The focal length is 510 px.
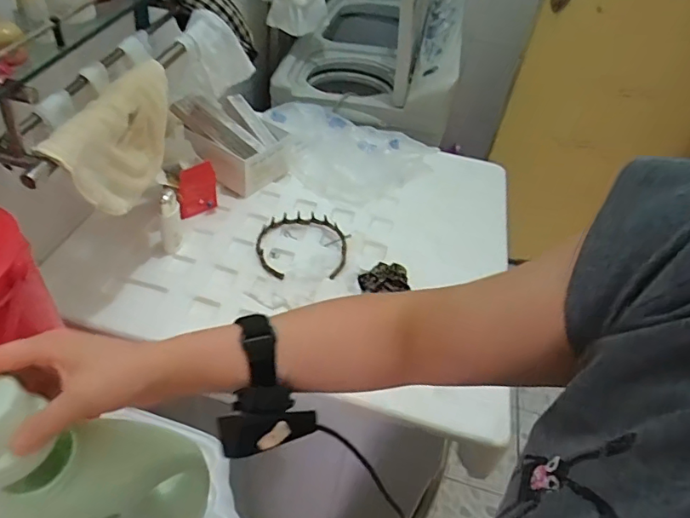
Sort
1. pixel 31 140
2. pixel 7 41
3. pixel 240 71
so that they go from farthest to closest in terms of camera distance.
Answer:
pixel 240 71, pixel 31 140, pixel 7 41

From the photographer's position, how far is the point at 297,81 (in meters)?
1.284

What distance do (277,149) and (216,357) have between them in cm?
60.0

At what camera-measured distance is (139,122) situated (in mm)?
624

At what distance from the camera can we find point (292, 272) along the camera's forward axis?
75.0cm

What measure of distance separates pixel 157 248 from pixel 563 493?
0.667 metres

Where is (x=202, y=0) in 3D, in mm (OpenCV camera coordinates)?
(-221, -400, 763)

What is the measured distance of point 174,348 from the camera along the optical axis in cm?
36.7

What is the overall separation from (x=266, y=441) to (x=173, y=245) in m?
0.467

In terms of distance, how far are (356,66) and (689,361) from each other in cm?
139.9

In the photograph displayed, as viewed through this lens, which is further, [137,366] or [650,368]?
[137,366]

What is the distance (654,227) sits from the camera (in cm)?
25.3

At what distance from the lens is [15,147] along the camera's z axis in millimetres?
498

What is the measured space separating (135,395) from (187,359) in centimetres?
4.2

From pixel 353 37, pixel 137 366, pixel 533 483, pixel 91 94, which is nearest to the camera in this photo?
pixel 533 483

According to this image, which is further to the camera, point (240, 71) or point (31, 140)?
point (240, 71)

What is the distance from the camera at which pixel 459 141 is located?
2.097 m

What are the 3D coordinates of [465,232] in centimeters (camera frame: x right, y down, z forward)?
(22.8, -5.2, 99.3)

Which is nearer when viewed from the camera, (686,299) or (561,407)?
(686,299)

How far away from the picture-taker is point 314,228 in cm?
85.2

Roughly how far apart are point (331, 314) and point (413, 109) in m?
0.910

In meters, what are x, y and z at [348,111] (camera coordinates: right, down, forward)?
(0.006, -0.353, 1.210)

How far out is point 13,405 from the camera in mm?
312
